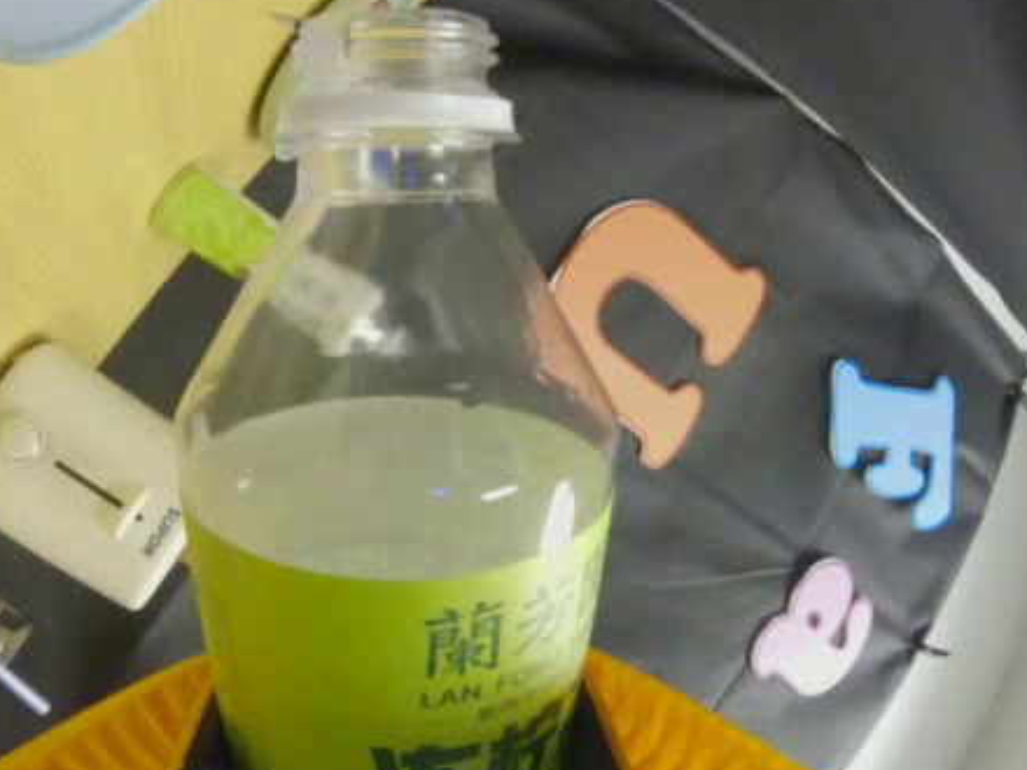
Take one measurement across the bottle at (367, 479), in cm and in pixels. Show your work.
Physical span ~ 5.6 cm
Edge pixels: (181, 464), (613, 500)
Span in pixels = sqrt((613 - 181)**2 + (500 - 464)**2) = 433 px
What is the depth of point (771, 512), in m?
0.939
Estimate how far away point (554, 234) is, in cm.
84.5
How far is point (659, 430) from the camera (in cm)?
89.2
